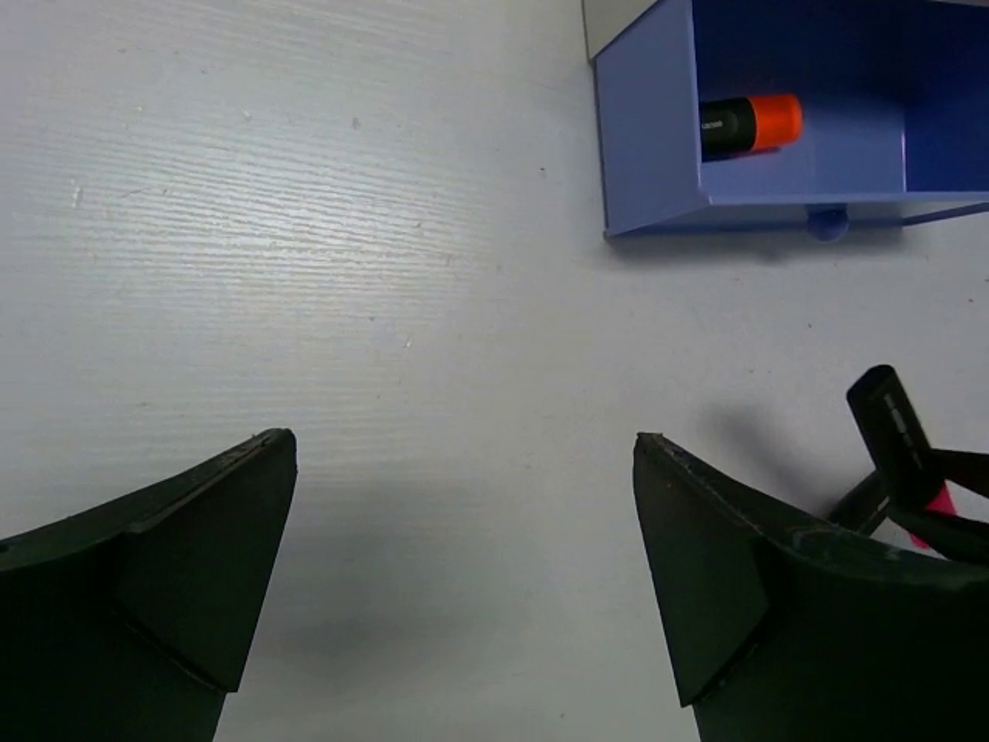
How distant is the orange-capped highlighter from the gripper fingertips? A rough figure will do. Approx. 0.26 m.
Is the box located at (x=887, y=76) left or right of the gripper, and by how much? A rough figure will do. 0.25 m to the right.
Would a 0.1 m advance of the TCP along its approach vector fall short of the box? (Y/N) Y.
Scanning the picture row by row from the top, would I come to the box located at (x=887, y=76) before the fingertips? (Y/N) Y.
